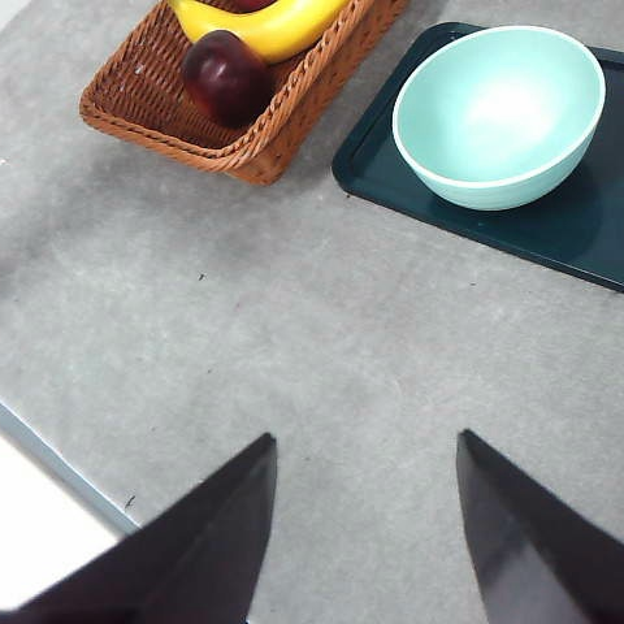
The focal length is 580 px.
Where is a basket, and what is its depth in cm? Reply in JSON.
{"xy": [135, 100], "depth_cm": 48.9}
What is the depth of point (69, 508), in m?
0.38
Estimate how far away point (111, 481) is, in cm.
37.3
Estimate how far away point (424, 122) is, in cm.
37.3
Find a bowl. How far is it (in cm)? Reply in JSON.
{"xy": [497, 117], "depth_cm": 39.0}
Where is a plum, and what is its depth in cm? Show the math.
Position in the image: (228, 81)
Endpoints: (198, 107), (253, 52)
Apparent span = √((253 − 198)² + (107 − 52)²) = 78 px
Real span ≈ 5.9 cm
Depth = focal length × real span / apparent span = 580 × 5.9 / 78 = 43.9 cm
